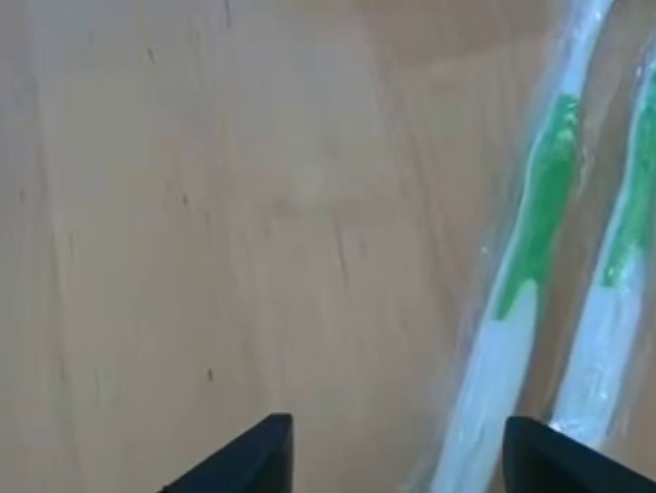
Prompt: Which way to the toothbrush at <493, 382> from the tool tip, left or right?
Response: Right.

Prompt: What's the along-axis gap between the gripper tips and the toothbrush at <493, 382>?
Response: 1.3 inches.

